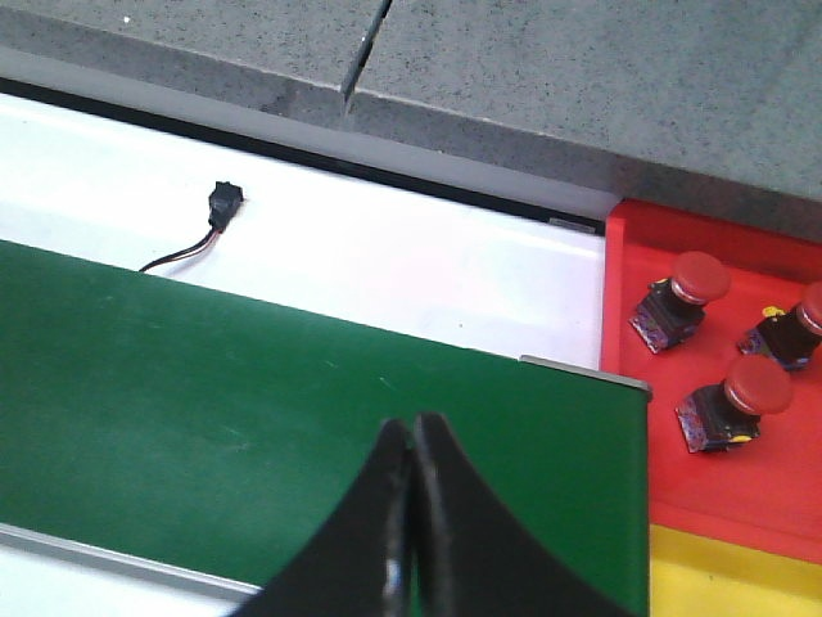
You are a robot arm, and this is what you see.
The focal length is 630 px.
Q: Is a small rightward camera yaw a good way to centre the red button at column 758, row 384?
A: yes
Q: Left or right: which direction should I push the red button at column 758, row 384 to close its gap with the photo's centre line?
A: left
